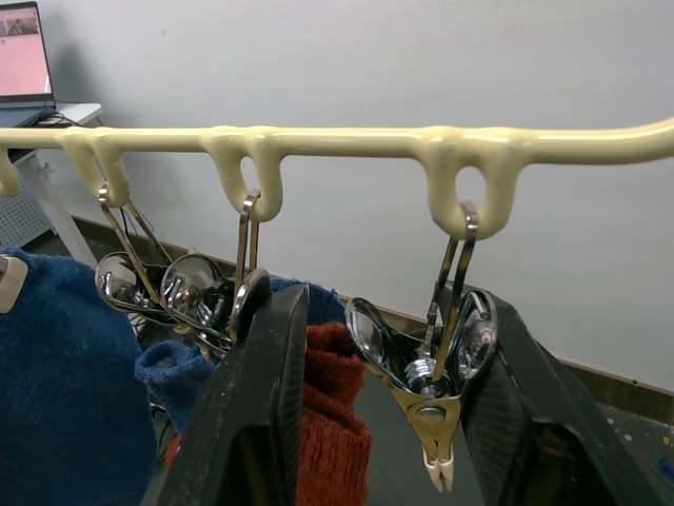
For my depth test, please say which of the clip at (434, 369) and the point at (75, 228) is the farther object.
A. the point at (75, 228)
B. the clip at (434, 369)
A. the point at (75, 228)
